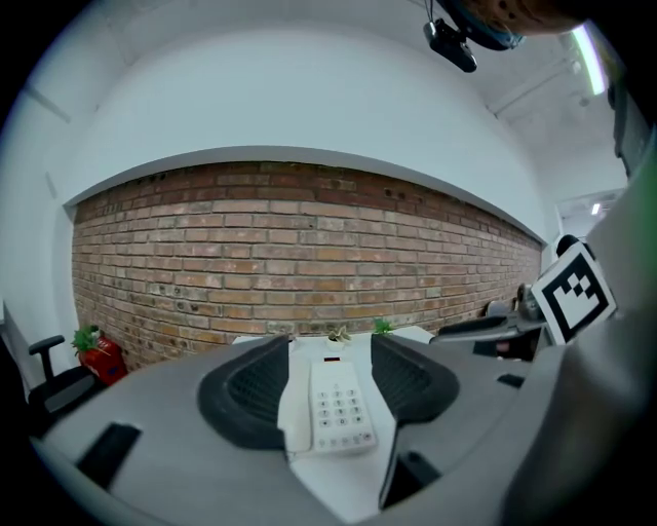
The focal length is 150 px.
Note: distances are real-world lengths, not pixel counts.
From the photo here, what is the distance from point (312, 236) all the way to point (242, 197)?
31.4cm

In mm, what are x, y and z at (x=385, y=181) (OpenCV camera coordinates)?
(254, -363, 629)

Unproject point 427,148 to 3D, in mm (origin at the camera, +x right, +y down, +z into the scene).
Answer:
(431, -497, 519)

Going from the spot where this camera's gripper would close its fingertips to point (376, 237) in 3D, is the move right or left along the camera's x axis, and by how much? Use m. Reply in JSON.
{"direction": "right", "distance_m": 0.188}

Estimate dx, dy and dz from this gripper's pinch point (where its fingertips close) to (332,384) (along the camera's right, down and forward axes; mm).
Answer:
(-2, 194, 153)

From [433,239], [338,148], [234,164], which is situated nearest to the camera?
[338,148]

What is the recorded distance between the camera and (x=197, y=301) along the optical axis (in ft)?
1.622

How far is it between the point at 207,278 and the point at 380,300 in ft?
2.288

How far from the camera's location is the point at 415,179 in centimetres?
57.2

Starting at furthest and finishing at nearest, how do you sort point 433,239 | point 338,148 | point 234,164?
point 433,239
point 234,164
point 338,148

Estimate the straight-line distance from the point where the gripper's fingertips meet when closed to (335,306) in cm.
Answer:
49.5

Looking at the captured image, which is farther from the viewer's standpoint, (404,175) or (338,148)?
(404,175)

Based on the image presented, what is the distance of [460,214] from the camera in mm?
724

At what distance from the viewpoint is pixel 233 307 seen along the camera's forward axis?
0.520 m

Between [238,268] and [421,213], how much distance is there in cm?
83.6

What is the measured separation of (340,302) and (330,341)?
0.540 feet

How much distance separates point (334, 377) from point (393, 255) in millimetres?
522

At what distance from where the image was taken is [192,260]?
19.31 inches

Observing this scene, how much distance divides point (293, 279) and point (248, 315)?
22.1 centimetres

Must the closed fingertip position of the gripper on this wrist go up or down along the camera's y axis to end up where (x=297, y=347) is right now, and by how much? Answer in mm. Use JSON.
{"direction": "down", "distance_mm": 242}

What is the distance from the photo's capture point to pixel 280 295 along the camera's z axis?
55.3cm

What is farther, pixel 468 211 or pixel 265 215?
pixel 468 211

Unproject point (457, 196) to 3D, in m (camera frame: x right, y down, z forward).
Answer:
(0.686, -0.349, 0.652)

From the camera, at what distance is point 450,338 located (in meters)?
0.128

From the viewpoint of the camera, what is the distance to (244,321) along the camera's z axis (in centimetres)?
52.7

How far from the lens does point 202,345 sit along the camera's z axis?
491 millimetres
